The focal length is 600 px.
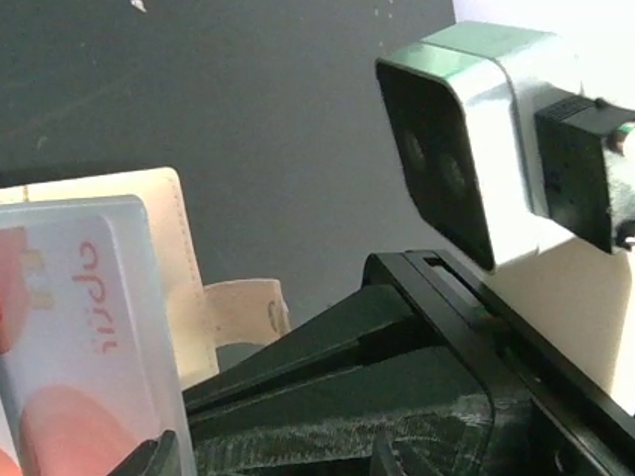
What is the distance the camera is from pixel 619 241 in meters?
0.10

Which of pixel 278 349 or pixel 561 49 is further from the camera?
pixel 278 349

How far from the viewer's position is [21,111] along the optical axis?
0.474ft

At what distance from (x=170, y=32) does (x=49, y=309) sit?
0.426 ft

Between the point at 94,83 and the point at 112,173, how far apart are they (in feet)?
0.09

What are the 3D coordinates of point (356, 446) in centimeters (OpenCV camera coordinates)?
(0.7, 4.1, 11.5)

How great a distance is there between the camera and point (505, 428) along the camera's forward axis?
0.12 meters

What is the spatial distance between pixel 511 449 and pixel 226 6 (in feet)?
0.63

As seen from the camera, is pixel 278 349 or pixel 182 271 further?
pixel 182 271

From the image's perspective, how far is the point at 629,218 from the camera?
0.10 meters

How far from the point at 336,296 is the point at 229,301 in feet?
0.37

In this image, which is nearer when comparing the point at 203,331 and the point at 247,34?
the point at 203,331

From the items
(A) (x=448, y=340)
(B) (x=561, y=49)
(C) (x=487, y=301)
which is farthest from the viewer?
(C) (x=487, y=301)

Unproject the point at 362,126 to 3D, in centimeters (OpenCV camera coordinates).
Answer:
(2.5, -6.5, 35.2)

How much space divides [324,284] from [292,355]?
146mm

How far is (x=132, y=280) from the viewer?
9.2 centimetres

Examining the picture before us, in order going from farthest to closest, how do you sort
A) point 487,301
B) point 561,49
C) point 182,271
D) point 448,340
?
point 182,271, point 487,301, point 448,340, point 561,49

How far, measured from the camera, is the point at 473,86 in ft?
0.34

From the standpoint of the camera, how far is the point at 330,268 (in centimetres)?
29.1

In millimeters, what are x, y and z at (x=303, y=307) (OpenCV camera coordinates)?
(-7, 31, 262)

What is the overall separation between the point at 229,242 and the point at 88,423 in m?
0.12

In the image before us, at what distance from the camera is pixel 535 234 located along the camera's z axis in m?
0.11

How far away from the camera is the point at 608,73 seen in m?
0.64
